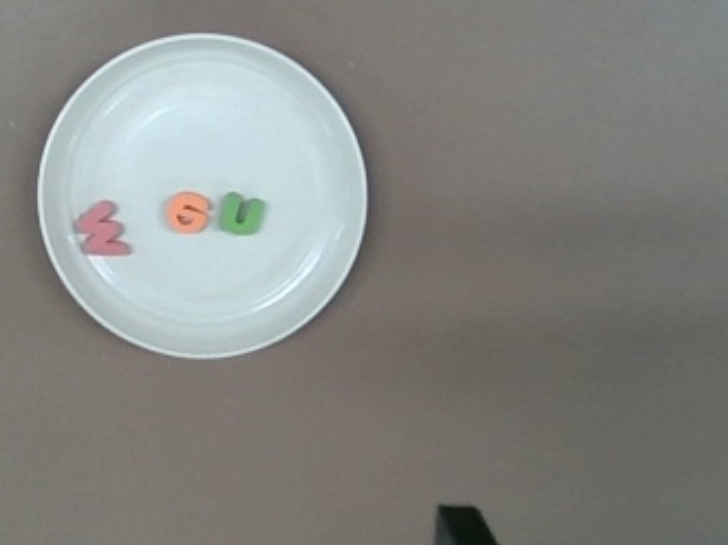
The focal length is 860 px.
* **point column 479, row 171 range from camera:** 553 mm
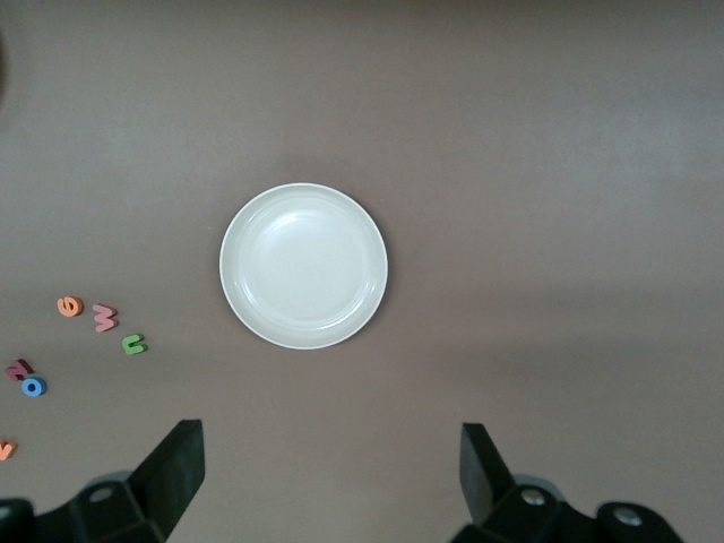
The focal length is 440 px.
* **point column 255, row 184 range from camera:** 529 mm
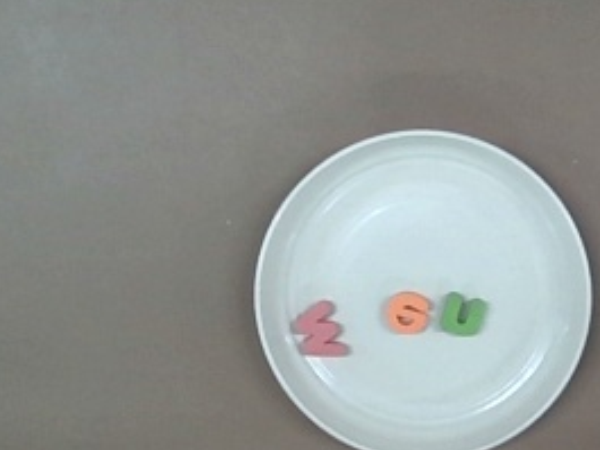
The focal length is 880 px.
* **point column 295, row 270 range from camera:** 536 mm
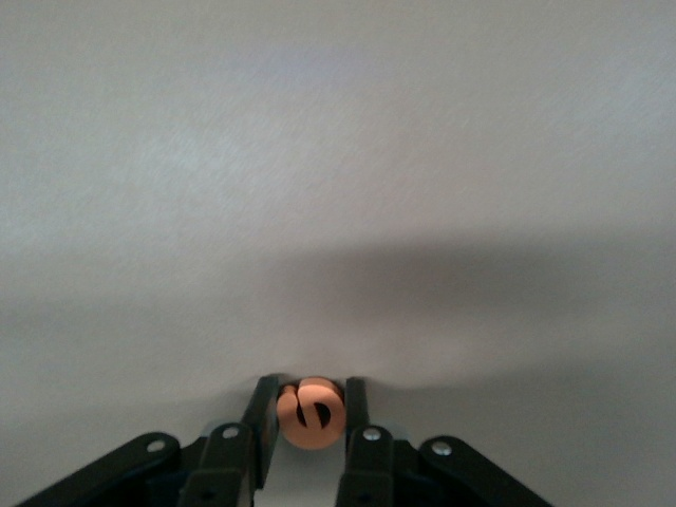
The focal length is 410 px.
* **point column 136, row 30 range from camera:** 153 mm
